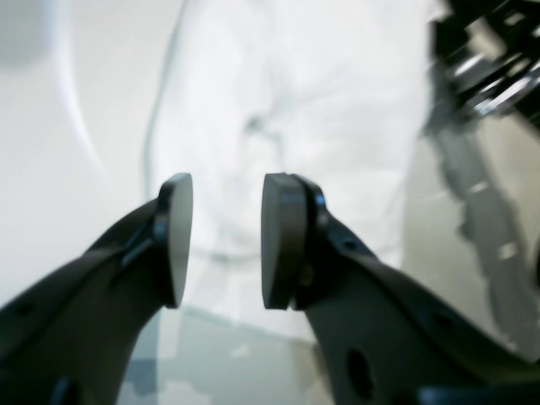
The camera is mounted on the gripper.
farthest of the t-shirt at (x=294, y=83) and the spot at (x=75, y=158):
t-shirt at (x=294, y=83)
the spot at (x=527, y=317) camera depth (mm):
347
nearer to lens (the spot at (x=329, y=225) / the spot at (x=185, y=164)):
spot at (x=329, y=225)
the spot at (x=500, y=298) depth (from camera) (mm):
335
the spot at (x=40, y=115) z-depth (mm):
190
camera depth of the spot at (x=412, y=311) (mm):
62
